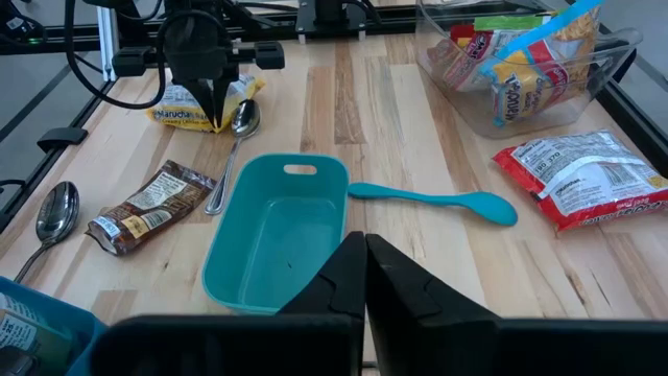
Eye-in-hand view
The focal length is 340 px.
The metal spoon at x=243, y=118 vs the surface at x=554, y=282: is the first one farther from the camera?
=> yes
The surface at x=185, y=328 or the surface at x=207, y=128, farther from camera?
=> the surface at x=207, y=128
For this image, is the packet at x=180, y=104 less than 98 cm away from the camera?
=> yes
Find the depth of the surface at x=351, y=93.
=> 50.1 cm
